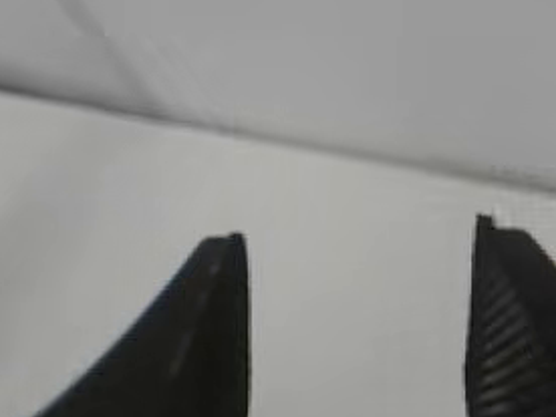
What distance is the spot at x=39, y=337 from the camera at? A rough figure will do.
The z-distance from the camera to the spot at x=39, y=337 is 0.53 metres.
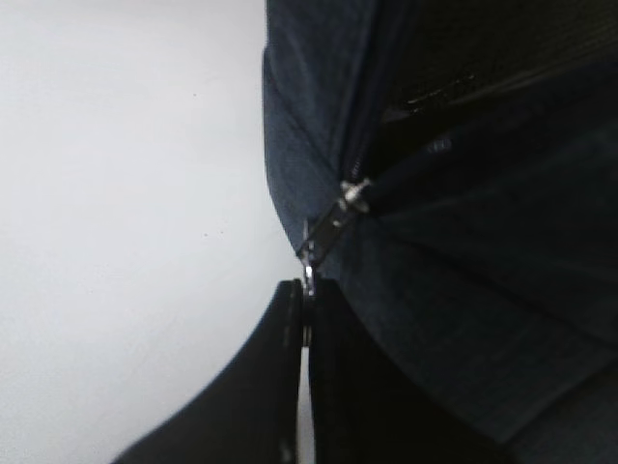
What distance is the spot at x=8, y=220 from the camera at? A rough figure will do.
The z-distance from the camera to the spot at x=8, y=220 is 0.20 metres.
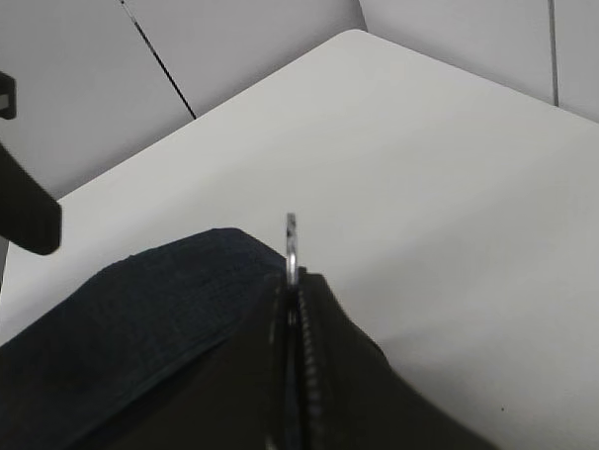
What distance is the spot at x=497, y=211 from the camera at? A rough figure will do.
The z-distance from the camera to the spot at x=497, y=211 is 0.42 metres.
